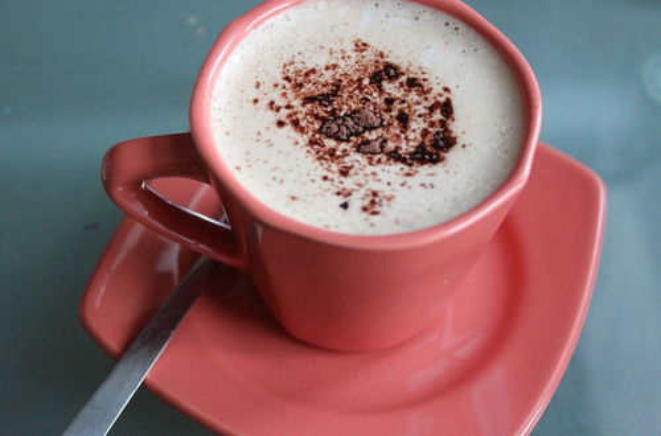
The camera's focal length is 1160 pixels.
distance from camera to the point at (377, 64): 11.7 inches
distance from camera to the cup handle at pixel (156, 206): 11.7 inches
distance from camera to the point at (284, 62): 11.6 inches
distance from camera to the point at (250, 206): 10.1 inches
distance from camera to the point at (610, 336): 13.8 inches
